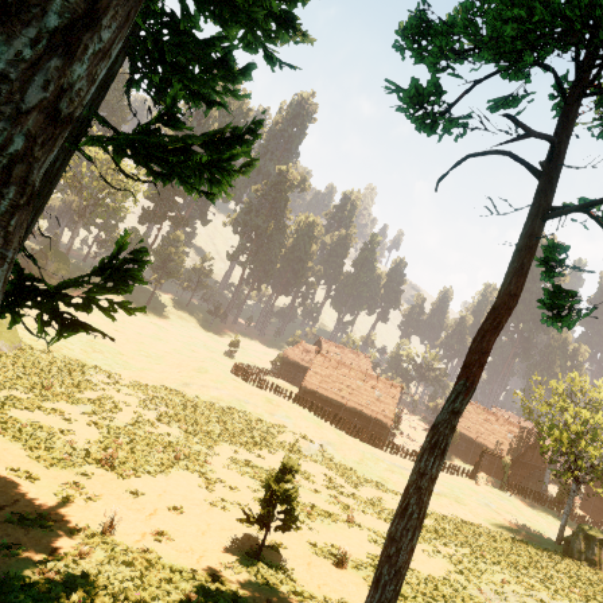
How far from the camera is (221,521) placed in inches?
743

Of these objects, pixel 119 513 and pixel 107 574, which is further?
pixel 119 513

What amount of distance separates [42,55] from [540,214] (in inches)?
491

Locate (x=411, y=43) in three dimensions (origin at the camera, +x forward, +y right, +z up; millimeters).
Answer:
(11883, 3271, 7663)

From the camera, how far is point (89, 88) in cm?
259

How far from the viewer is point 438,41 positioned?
34.1 feet

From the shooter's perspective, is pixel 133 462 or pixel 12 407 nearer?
pixel 133 462

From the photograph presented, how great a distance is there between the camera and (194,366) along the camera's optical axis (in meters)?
45.7

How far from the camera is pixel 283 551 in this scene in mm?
18198

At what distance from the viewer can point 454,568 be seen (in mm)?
22121

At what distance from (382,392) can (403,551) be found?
48.1m

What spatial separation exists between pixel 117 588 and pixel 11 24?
13.8m

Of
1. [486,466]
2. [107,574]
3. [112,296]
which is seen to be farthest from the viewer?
[112,296]

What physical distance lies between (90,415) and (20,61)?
26.4 meters

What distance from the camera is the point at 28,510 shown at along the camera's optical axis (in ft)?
49.4

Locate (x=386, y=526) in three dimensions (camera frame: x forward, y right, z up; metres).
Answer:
(25.51, 4.90, -12.45)

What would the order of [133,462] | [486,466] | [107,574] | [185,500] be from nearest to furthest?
[107,574] → [185,500] → [133,462] → [486,466]

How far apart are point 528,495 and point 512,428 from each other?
42.9 feet

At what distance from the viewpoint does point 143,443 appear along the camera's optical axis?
2443 cm

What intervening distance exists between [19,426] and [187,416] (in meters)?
12.5

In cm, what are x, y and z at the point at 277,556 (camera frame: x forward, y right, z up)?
(1761, -83, -957)

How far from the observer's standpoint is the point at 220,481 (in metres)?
23.5

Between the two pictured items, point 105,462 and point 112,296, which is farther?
point 112,296
